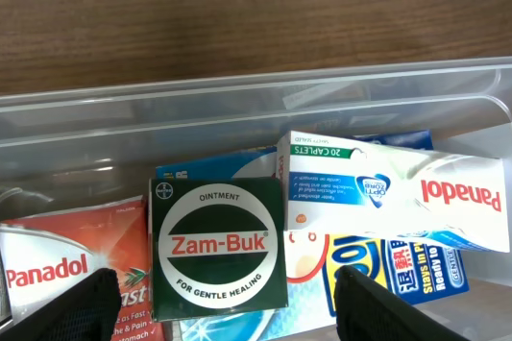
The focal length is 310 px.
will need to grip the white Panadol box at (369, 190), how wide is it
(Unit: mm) 47mm.
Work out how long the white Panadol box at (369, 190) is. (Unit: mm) 118mm.
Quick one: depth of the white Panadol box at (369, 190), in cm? 15.5cm.
